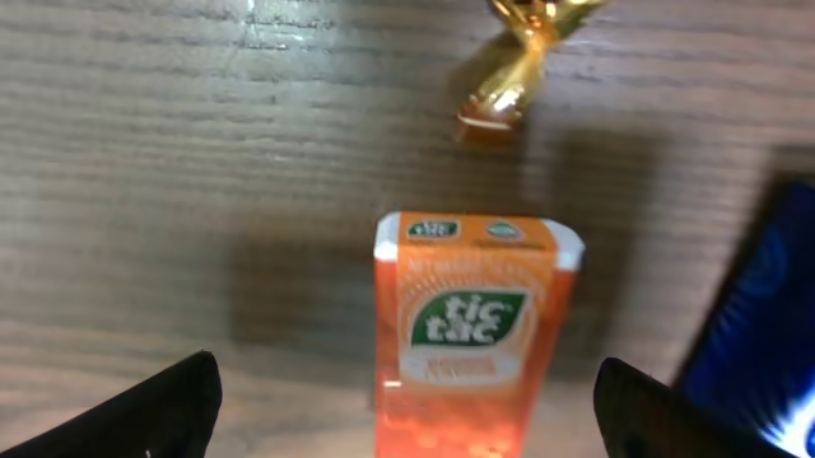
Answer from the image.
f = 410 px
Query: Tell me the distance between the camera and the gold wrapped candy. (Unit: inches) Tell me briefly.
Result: That's 3.1 in.
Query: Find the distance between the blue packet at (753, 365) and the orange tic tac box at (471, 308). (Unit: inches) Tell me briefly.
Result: My estimate is 2.7 in.
